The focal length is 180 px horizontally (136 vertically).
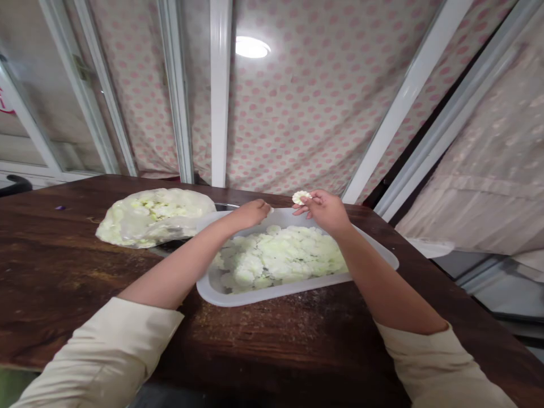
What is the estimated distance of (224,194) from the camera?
0.834 metres

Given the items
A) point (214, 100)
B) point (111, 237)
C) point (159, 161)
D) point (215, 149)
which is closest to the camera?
point (111, 237)

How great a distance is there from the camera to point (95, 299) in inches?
10.50

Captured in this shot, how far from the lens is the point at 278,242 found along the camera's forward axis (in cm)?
40.1

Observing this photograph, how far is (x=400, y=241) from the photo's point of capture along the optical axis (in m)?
0.551

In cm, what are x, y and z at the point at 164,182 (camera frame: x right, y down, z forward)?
(-49.9, -13.0, 81.4)

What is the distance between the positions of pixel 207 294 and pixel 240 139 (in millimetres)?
729

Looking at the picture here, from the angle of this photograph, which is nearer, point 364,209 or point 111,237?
point 111,237

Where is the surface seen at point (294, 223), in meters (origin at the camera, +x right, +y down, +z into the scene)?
(0.064, 0.074, 0.506)

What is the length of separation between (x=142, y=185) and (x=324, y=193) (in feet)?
2.674

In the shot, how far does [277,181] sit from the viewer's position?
2.789ft

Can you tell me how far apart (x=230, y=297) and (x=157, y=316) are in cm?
8.2

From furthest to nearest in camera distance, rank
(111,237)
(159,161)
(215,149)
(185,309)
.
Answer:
(159,161)
(215,149)
(111,237)
(185,309)

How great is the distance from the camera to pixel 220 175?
769 millimetres

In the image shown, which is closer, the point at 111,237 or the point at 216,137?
the point at 111,237

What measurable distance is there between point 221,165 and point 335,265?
63.7 centimetres

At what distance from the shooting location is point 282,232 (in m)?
0.466

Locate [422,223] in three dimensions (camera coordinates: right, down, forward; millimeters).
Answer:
(676, 114, 810)

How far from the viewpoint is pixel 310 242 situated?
42.5 centimetres

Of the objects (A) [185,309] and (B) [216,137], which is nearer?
(A) [185,309]

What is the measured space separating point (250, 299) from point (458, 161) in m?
0.855

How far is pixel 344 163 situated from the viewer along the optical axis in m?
0.777

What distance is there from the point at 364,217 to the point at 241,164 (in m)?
0.610
